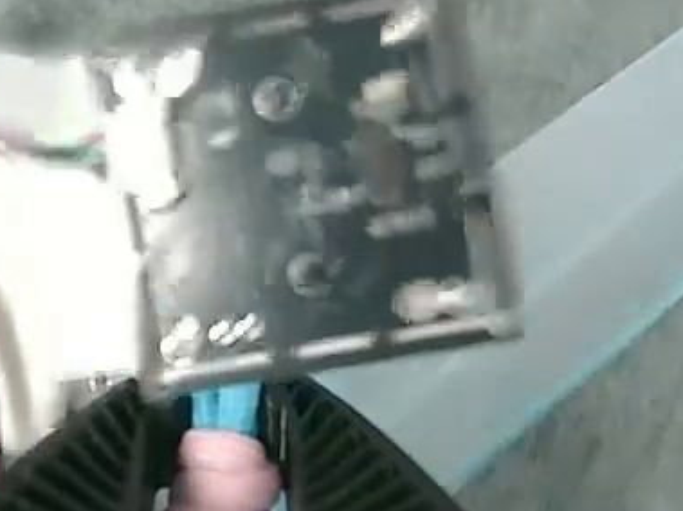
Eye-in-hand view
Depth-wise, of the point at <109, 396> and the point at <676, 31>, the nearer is the point at <109, 396>.
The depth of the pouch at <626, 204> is 31.5 centimetres.
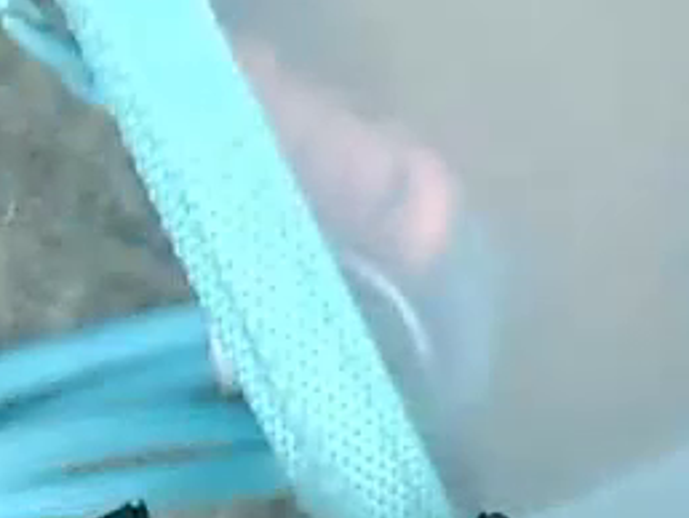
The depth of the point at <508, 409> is 15.9 centimetres.
